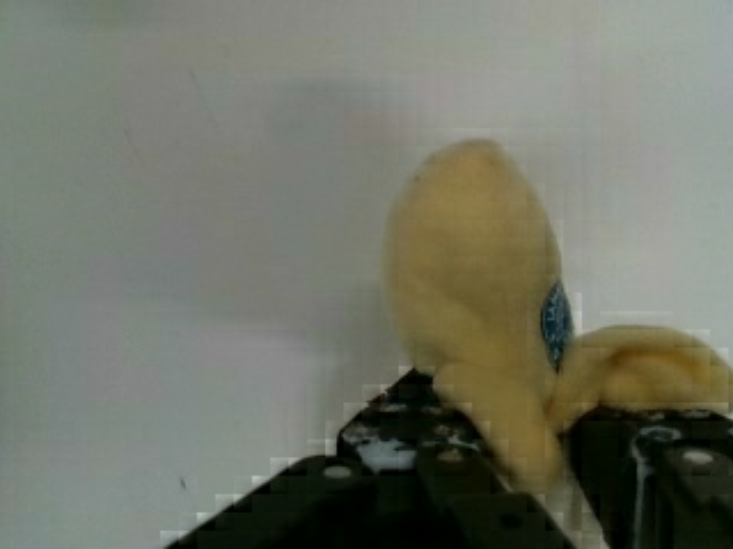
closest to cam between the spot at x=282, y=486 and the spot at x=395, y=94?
spot at x=282, y=486

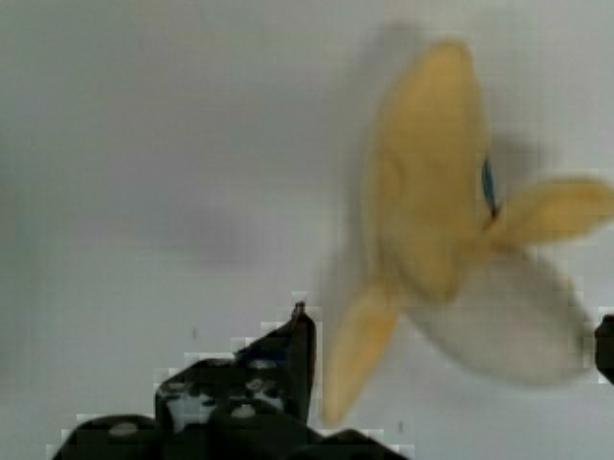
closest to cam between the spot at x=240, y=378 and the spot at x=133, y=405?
spot at x=240, y=378

